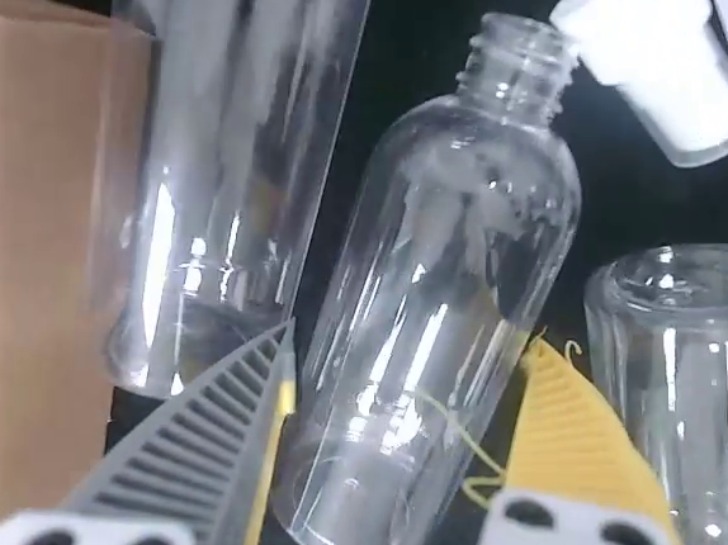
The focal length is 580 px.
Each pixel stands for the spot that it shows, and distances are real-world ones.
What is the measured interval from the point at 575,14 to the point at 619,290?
58 mm

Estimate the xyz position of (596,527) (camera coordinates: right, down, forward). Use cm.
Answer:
(3.0, 3.2, 7.5)

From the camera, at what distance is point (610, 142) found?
0.431ft

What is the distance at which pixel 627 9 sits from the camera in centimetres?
11.0

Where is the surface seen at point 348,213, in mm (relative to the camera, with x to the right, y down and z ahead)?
(-4, -15, 143)

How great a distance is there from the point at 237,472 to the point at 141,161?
66 millimetres

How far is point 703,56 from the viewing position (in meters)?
0.115

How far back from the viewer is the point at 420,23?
0.419ft

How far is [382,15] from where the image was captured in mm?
128

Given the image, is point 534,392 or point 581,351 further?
point 581,351

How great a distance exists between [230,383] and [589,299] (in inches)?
3.21

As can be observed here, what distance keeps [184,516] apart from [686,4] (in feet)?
0.415

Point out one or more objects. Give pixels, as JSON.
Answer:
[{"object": "uncapped bottle", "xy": [476, 213]}, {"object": "cardboard box", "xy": [31, 213]}]

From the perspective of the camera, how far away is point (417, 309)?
0.356 ft

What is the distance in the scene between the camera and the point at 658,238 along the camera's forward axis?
13.8 cm

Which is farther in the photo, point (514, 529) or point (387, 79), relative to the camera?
point (387, 79)

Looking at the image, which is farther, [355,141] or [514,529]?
[355,141]

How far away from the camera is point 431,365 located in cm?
11.2
